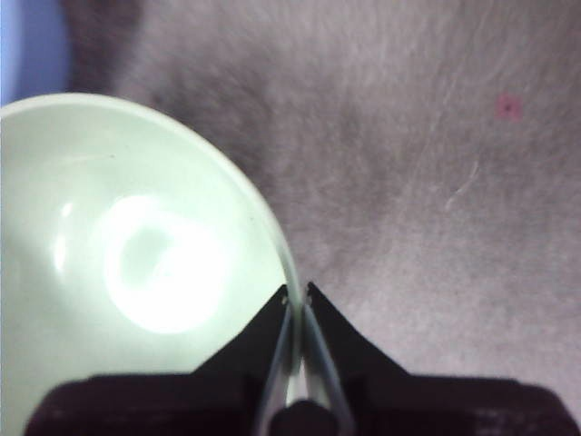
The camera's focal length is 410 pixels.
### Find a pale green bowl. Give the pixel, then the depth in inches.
128,263, 7 inches

